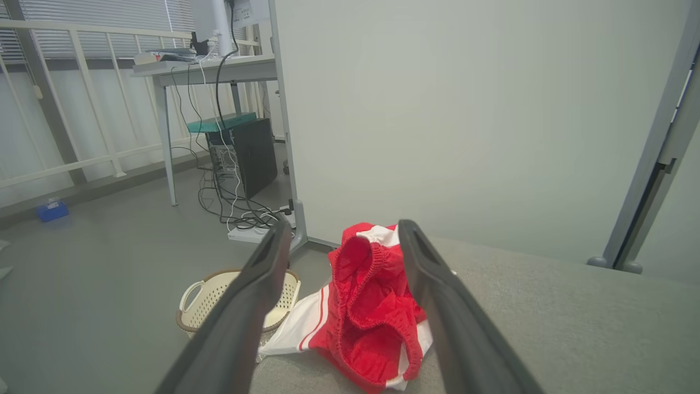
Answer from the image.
Distance from camera to pixel 233,174 minus distance to pixel 594,127: what is it? In cm, please. Just the number.
Answer: 116.0
From pixel 233,174, how far is pixel 55,279? In cm, please. Just the number.
Answer: 97.6
Pixel 387,336 is how far from the camera? In cm, please. Just the number.
Answer: 27.5
76cm — is pixel 292,158 closer than that to the camera?
Answer: No
Which is the far one, pixel 394,83 or pixel 55,279?
Answer: pixel 55,279
From the camera's point of view, is pixel 373,274 more than 50cm away?
Answer: No
Please determine how far apart pixel 373,274 and pixel 394,83 are. In cm, please. Just the number.
Answer: 62.6
